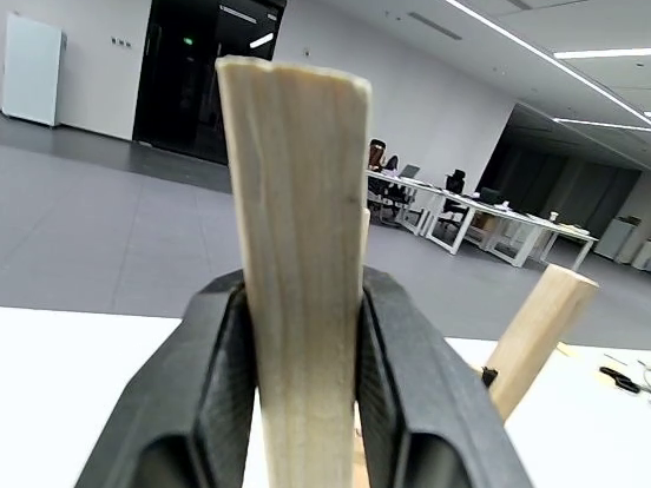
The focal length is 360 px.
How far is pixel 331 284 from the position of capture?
0.242ft

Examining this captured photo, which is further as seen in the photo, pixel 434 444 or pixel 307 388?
pixel 307 388

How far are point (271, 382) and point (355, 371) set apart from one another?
0.063 feet

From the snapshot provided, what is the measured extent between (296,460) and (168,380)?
4.8cm

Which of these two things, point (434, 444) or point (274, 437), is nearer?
point (434, 444)

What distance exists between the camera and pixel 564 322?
0.218 metres

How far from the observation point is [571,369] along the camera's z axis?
2.110ft

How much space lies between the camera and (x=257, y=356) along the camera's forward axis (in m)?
0.079

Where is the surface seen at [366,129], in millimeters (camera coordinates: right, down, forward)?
(8, -21, 68)

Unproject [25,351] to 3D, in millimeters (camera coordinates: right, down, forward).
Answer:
(-279, 101, 326)

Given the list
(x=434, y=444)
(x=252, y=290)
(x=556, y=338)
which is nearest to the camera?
(x=434, y=444)

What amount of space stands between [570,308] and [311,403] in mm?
202

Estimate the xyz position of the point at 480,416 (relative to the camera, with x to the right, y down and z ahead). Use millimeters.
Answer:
(25, 28, 55)

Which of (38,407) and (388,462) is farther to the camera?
(38,407)

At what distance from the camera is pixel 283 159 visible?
0.227ft

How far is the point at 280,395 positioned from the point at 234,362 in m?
0.018

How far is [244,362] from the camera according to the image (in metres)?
0.075

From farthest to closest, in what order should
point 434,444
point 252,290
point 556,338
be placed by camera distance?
point 556,338 → point 252,290 → point 434,444

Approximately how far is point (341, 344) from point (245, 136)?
0.046 meters

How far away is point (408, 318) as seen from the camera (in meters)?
0.070

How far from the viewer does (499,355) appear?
0.232 metres

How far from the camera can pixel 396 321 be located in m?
0.069

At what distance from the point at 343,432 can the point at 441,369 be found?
3.8 cm
